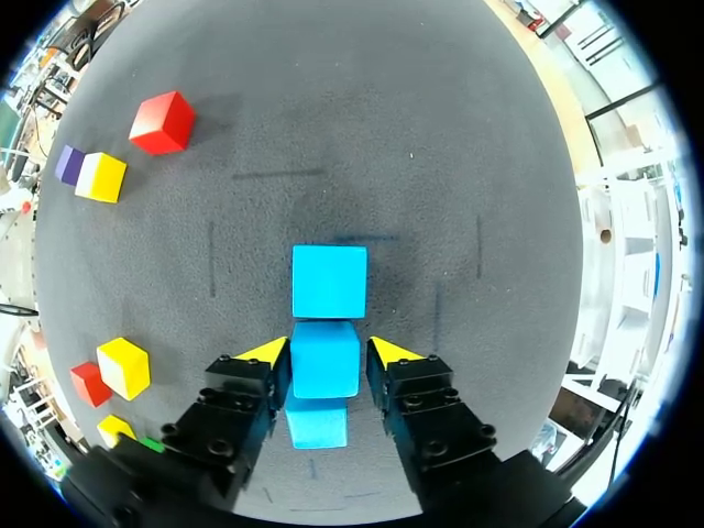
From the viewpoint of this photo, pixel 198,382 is 5 inches away.
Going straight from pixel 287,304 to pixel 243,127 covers 4 inches.
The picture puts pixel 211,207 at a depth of 5 inches.
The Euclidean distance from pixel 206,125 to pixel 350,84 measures 4 inches.
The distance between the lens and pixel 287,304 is 5 inches.
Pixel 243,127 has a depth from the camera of 5 inches.
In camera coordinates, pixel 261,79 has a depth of 5 inches.
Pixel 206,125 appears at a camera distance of 5 inches.
